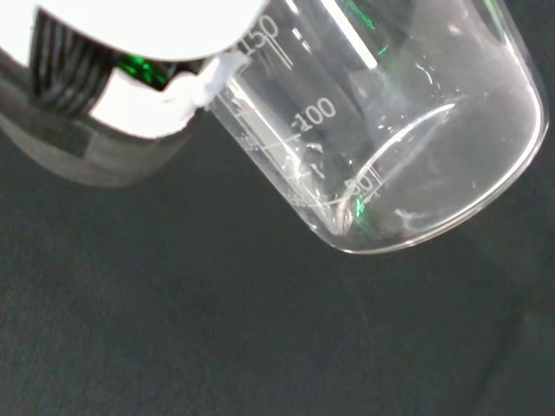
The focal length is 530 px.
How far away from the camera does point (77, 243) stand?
0.766 feet

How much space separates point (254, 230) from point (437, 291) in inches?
4.25

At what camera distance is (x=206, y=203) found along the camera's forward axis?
0.252 meters

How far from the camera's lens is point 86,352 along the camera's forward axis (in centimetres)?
23.4

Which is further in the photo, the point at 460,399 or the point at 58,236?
the point at 460,399

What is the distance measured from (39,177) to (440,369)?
22.5cm

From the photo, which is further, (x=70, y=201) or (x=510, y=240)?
(x=510, y=240)

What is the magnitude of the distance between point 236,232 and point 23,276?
3.68 inches

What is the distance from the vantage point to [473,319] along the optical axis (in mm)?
296

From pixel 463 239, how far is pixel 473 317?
0.044m

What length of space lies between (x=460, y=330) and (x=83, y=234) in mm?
203

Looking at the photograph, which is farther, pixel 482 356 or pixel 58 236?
pixel 482 356

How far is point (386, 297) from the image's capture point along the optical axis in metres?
0.279

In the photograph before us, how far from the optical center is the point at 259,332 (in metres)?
0.258

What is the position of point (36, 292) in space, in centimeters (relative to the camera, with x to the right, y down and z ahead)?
(-10.3, 3.6, 22.8)

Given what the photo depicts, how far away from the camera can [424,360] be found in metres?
0.287

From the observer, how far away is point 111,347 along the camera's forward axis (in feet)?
0.780

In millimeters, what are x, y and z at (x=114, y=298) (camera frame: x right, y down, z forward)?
(-74, 40, 238)

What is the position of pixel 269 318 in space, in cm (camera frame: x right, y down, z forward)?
(-0.5, 5.4, 26.0)

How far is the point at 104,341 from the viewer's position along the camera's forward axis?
237mm
